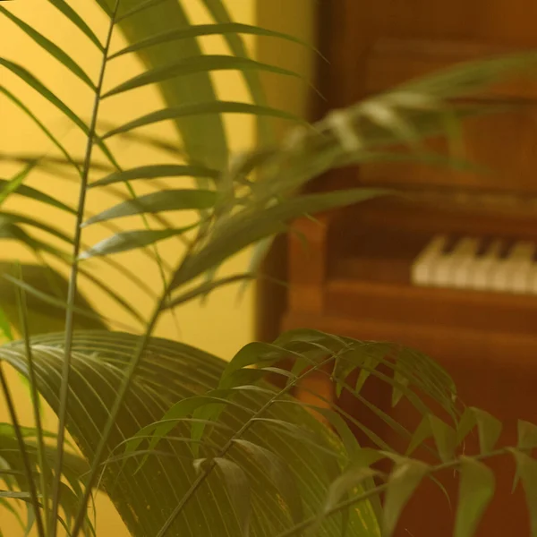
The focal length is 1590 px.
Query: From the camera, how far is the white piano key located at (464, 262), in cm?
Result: 266 cm.
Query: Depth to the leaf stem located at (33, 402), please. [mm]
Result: 1591 mm.
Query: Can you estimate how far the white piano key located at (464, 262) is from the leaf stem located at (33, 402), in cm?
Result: 122 cm.
